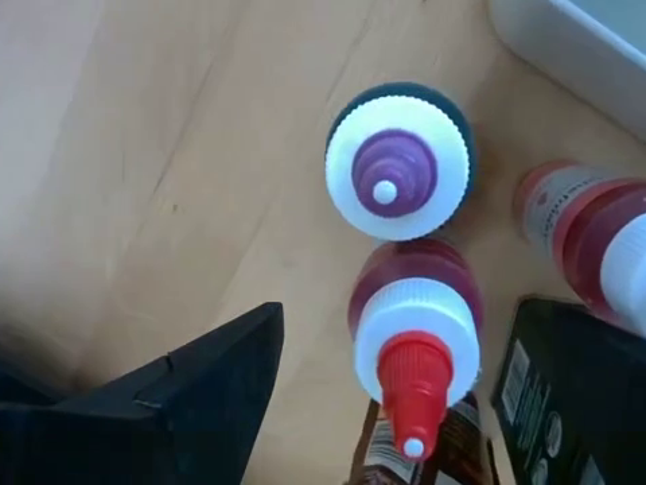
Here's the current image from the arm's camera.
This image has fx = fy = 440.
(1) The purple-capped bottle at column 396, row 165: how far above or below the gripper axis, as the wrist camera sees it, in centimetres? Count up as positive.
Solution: 4.3
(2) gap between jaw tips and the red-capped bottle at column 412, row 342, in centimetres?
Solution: 2.0
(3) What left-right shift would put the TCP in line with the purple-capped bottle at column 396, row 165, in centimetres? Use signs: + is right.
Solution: -0.6
